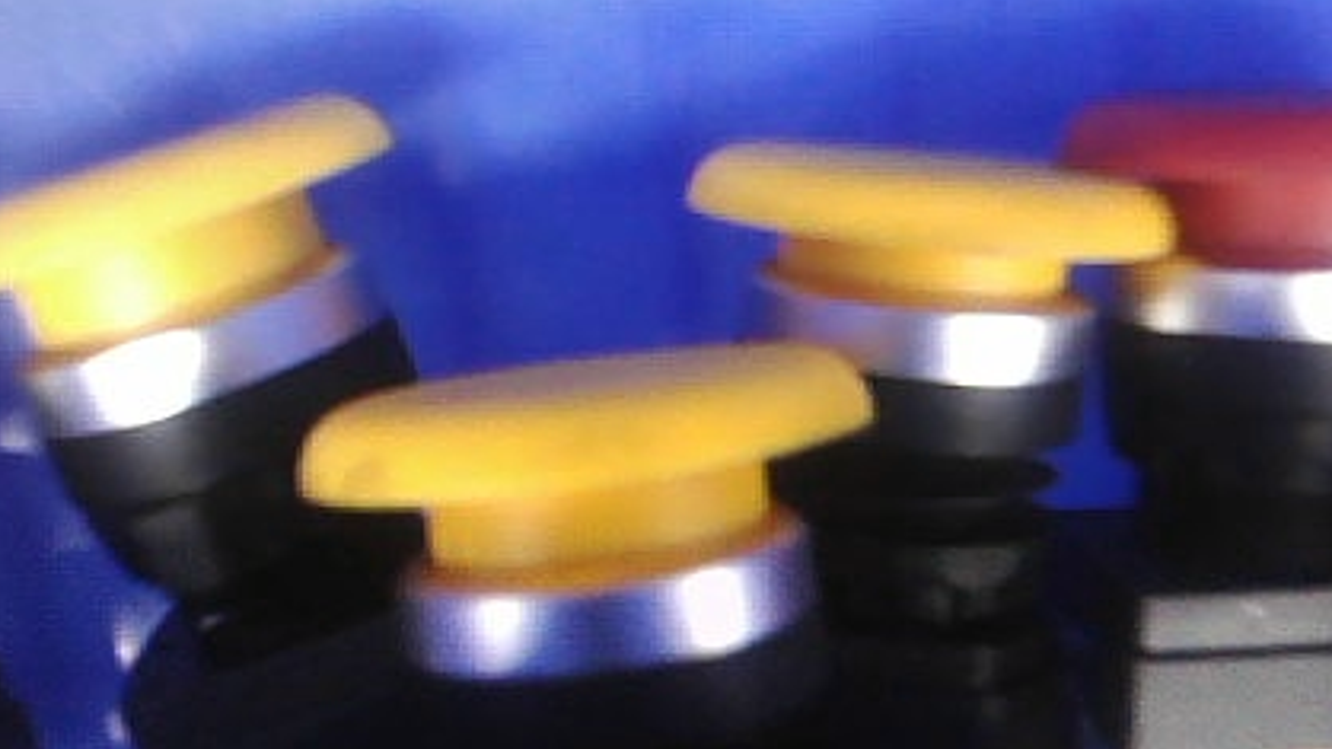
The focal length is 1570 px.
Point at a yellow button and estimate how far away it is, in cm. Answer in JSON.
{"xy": [176, 234], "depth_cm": 10.0}
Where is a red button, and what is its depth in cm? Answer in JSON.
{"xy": [1301, 180], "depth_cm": 10.2}
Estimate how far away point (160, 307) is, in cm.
10.1
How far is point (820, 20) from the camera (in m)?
0.128
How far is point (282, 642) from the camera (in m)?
0.105
